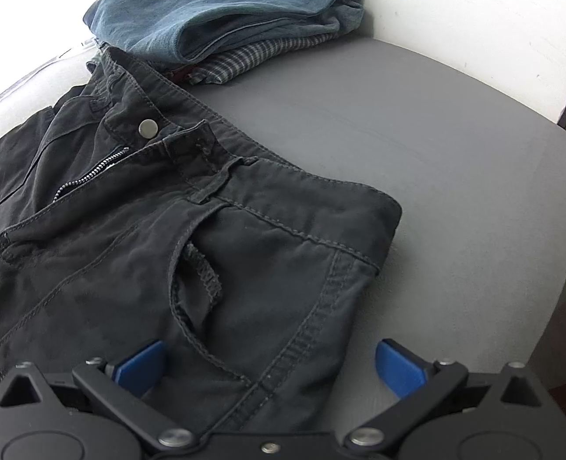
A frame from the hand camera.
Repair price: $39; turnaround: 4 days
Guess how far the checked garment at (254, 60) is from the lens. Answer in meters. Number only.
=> 0.328
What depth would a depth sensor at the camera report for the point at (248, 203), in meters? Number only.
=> 0.181
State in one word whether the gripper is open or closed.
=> Open
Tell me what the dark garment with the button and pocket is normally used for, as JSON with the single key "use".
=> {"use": "wearing on the lower body as clothing"}
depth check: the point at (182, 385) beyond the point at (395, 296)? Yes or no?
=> No
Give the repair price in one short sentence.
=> The repair price is $39.
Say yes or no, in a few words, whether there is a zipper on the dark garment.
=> Yes, it has a zipper.
